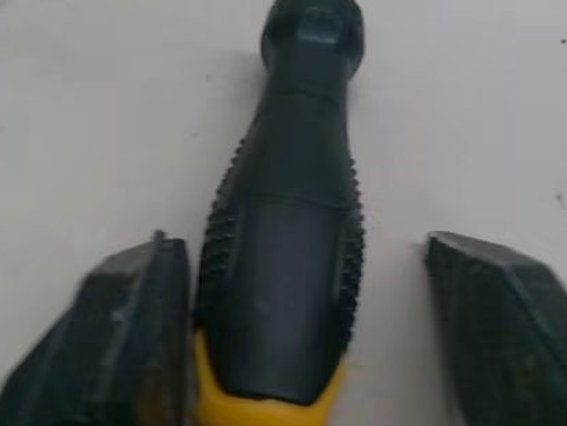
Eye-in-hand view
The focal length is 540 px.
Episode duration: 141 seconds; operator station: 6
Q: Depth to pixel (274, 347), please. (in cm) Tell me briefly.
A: Approximately 7.5 cm.
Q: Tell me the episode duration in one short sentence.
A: The episode duration is 141 seconds.
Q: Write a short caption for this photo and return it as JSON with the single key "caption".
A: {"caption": "A dark ridged handle with a yellow end between two gripper fingers"}
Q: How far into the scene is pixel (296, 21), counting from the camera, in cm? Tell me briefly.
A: Approximately 11.1 cm.
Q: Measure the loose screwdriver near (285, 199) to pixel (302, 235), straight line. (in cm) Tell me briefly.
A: They're about 0.6 cm apart.
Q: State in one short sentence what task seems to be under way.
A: The gripper seems to be lining up to grasp the dark and yellow handled tool.
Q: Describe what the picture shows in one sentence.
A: A dark handle with ridged sides and a yellow section, resembling a screwdriver handle, lies on a pale surface between two blurry dark gripper fingers.
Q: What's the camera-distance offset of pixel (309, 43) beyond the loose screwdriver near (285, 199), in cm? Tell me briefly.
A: Pixel (309, 43) is farther by 2.6 cm.
